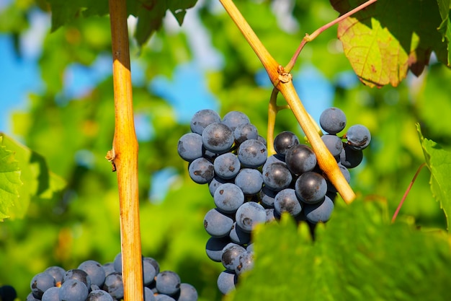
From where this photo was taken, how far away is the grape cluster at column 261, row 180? ~40.0 cm
